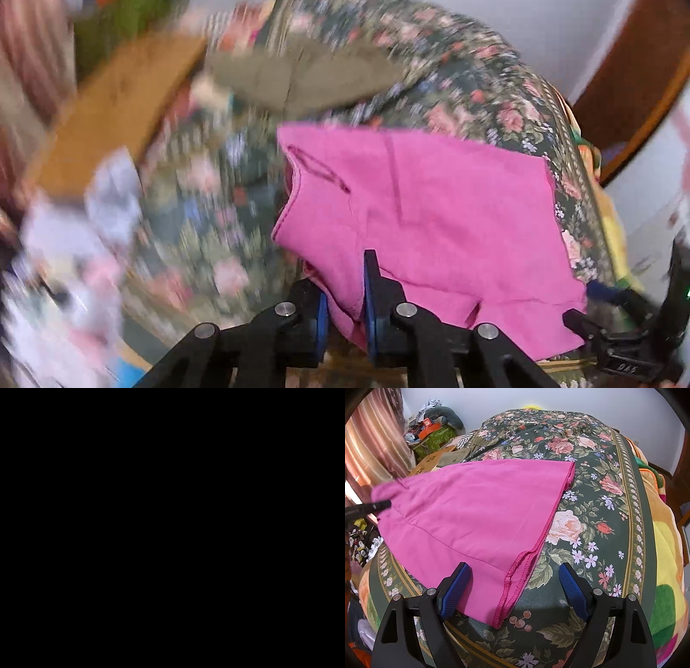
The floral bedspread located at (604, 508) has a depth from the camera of 155 millimetres.
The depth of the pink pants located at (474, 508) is 160 millimetres.
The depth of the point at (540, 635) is 77 millimetres.
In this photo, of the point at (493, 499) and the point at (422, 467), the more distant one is the point at (422, 467).
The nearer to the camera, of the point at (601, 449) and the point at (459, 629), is the point at (459, 629).
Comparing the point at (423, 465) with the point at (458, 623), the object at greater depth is the point at (423, 465).
